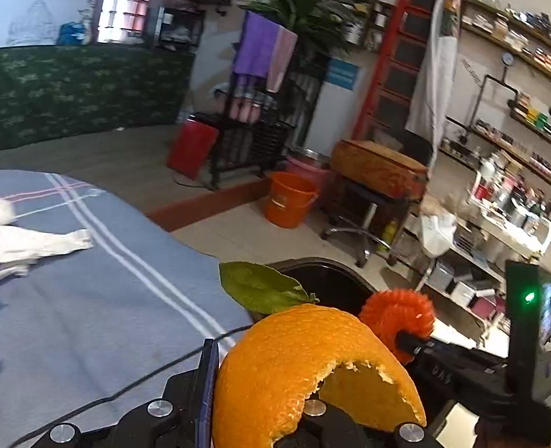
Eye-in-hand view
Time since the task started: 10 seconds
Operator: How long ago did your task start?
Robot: Your task started 10 seconds ago.
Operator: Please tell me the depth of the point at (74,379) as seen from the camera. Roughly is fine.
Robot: 157 mm, roughly.
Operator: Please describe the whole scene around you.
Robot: You are beside a surface covered in blue cloth with white stripes, with a piece of orange peel and a green leaf close to your camera. Behind it is a cluttered room with an orange bucket, a wheeled chair and a purple cloth hanging up. Shelves on the right are crowded with bottles and containers.
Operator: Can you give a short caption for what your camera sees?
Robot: A hollowed orange peel with a green leaf sits near the gripper in a cluttered room.
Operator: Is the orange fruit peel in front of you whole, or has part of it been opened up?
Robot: Opened up and hollow
